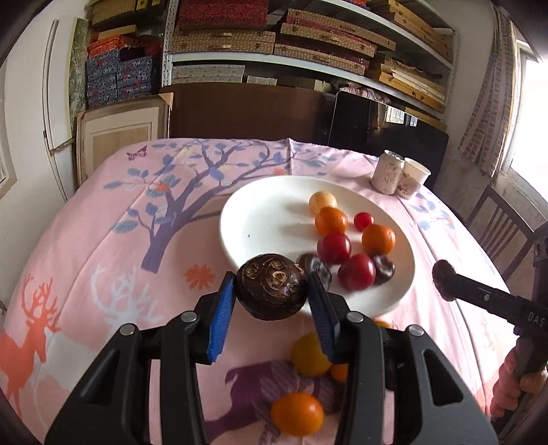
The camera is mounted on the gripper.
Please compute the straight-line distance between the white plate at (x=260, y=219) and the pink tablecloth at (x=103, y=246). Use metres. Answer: 0.219m.
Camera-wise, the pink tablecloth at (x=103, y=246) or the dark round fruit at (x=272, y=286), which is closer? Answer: The dark round fruit.
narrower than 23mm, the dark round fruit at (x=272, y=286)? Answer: No.
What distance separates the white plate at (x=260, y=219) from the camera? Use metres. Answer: 0.284m.
